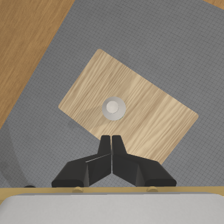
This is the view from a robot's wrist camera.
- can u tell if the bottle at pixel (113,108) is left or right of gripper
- Right
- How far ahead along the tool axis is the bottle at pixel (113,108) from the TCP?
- Roughly 19.3 cm
